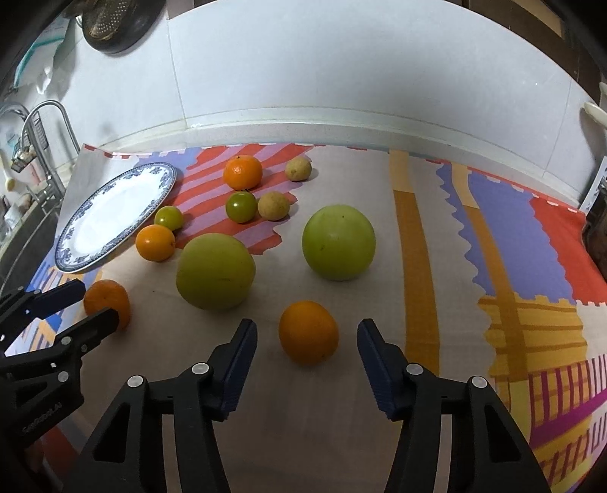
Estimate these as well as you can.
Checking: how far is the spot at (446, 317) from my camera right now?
About 5.5 inches from the camera.
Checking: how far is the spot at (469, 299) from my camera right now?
About 5.8 inches from the camera.
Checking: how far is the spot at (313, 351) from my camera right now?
About 4.4 inches from the camera.
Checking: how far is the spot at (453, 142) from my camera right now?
About 9.3 inches from the camera.
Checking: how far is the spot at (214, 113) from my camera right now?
About 11.1 inches from the camera.
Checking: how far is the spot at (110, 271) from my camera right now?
About 6.8 inches from the camera.
